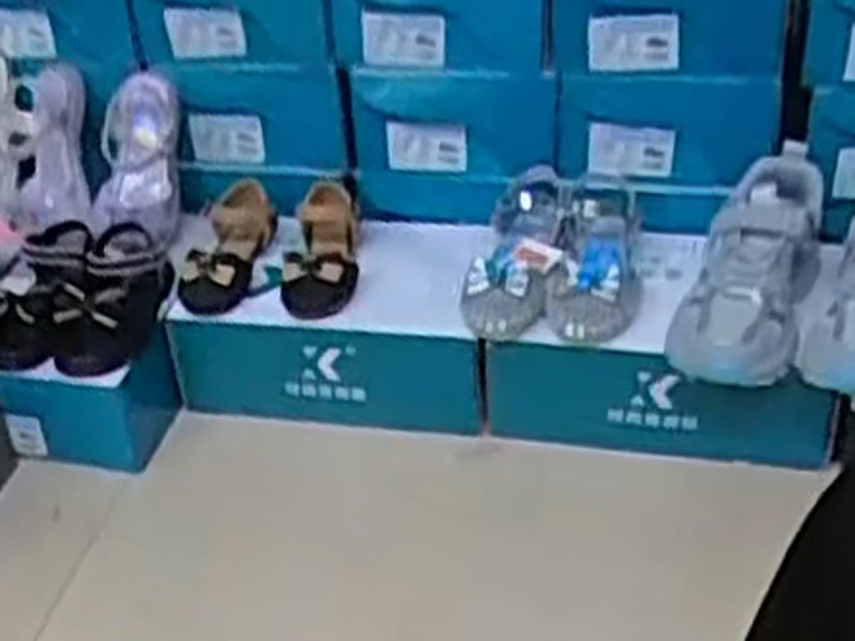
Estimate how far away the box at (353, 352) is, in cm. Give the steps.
Opposite edges: (166, 327), (478, 341)
True span ≈ 33.0 cm
Span in the image = sqrt((478 - 166)^2 + (341 - 327)^2) = 312 px
Focal length ≈ 1390 px
Depth = focal length * true span / span in the image = 1390 * 33.0 / 312 = 147.0 cm
